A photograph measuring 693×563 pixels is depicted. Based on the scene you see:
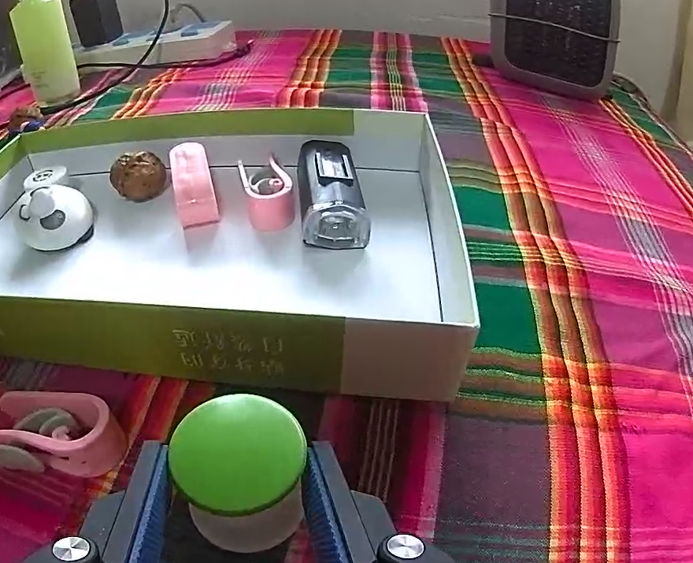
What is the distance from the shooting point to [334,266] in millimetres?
198

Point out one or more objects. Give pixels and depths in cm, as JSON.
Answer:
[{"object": "green-topped white mushroom knob", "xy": [236, 464], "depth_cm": 10.6}, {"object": "green-walled white tray", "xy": [267, 350], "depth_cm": 13.9}, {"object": "small grey heater", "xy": [554, 20], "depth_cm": 34.5}]

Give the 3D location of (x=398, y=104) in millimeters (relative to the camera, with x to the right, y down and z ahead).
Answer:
(41, -124, 327)

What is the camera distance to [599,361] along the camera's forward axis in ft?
0.55

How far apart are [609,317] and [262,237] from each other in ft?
0.51

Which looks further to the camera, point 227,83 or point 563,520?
point 227,83

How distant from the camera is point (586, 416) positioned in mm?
150

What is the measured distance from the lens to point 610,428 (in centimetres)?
14.6

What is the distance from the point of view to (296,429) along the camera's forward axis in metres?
0.11

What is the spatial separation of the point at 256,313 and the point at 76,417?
0.07 m

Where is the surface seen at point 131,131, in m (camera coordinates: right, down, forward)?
(-0.115, -0.087, 0.243)

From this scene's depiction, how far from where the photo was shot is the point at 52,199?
200 millimetres

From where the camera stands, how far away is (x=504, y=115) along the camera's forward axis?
33.5cm

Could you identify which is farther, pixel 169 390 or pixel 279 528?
pixel 169 390

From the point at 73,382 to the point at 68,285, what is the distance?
0.184 feet

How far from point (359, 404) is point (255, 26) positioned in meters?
0.59

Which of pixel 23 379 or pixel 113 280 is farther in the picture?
pixel 113 280

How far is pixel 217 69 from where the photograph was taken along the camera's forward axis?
397mm
